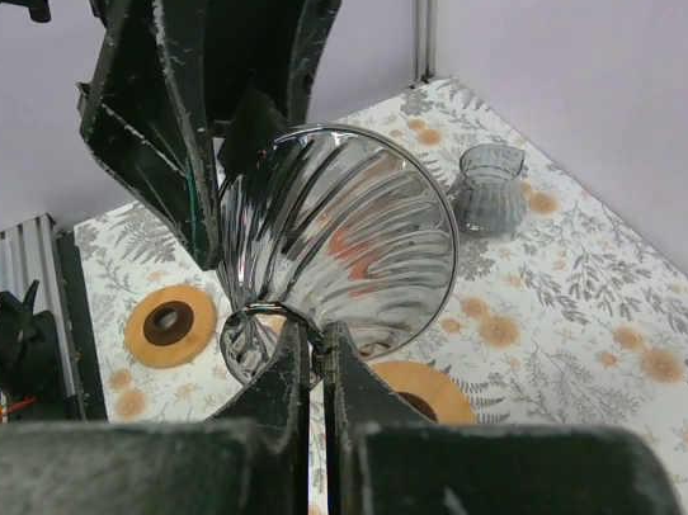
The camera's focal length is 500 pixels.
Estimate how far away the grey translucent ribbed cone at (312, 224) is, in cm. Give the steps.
True span ≈ 9.9 cm
Edges: (221, 193), (453, 274)
Span in pixels = sqrt((453 - 221)^2 + (274 - 193)^2) = 246 px
Distance from the camera = focal length * true span / span in pixels = 500 * 9.9 / 246 = 20.1 cm
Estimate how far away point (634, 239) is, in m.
0.64
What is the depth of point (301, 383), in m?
0.10
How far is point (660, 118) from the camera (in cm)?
55.3
